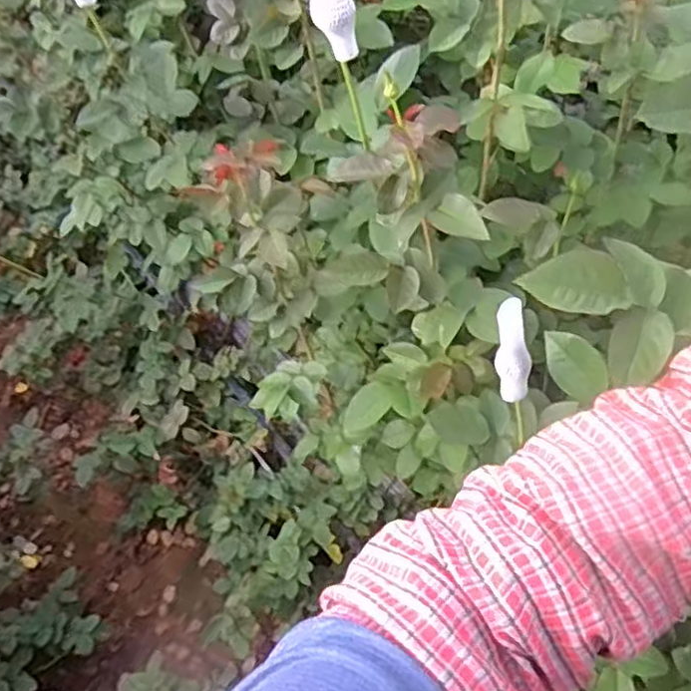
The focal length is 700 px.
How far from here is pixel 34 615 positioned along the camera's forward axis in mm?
1339

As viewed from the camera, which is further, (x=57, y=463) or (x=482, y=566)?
(x=57, y=463)

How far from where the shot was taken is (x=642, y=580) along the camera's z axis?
0.284 m

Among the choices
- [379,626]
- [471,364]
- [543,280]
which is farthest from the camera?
[471,364]

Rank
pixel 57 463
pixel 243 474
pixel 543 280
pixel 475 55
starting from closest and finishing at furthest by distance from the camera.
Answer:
pixel 543 280, pixel 475 55, pixel 243 474, pixel 57 463

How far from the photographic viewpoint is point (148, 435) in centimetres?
140.5

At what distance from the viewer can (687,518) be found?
281 millimetres

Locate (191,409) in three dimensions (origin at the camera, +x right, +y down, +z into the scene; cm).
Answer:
(-28.9, 12.1, 137.7)

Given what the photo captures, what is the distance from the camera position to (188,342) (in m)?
1.415

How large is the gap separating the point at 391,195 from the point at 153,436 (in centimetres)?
101.9

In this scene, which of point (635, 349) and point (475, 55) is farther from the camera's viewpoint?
point (475, 55)

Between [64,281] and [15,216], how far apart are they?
0.323 meters

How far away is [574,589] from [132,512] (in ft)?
4.607

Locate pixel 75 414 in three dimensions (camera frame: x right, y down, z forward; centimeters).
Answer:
(-68.2, 17.3, 186.4)

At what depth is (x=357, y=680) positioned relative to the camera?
0.820 ft

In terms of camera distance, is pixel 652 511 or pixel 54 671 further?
pixel 54 671

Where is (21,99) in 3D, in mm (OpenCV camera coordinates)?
(-369, -283, 834)

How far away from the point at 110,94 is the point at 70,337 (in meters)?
0.699

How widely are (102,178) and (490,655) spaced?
834 mm

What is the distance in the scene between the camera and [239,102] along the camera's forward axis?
86.8 centimetres

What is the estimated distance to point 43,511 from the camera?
1696 mm

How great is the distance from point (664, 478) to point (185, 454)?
1.187 meters

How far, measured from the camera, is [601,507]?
0.277 metres
